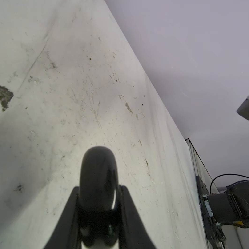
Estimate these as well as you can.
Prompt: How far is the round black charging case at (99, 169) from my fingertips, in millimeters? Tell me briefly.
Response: Approximately 26 mm.

